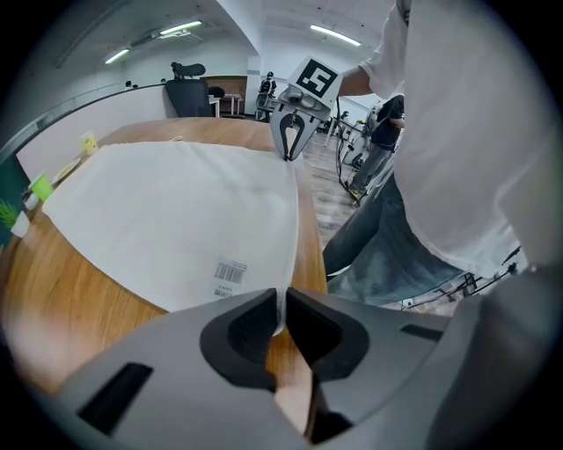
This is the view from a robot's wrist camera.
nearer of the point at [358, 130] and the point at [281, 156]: The point at [281, 156]
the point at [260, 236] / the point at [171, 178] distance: 7.0 inches
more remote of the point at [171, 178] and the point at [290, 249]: The point at [171, 178]
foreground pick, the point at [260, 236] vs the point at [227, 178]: The point at [260, 236]
